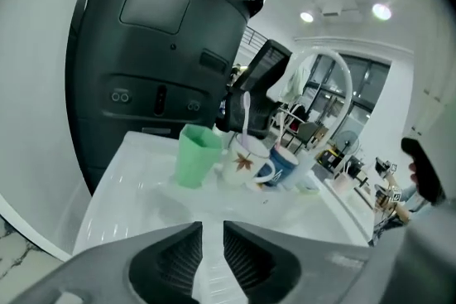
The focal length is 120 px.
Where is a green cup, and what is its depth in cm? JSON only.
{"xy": [199, 156], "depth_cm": 16.7}
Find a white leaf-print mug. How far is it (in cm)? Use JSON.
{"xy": [243, 157], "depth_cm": 21.3}
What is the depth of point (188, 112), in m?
0.419
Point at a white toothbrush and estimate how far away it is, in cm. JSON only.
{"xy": [246, 112], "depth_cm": 24.1}
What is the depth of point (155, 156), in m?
0.236
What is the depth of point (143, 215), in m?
0.146
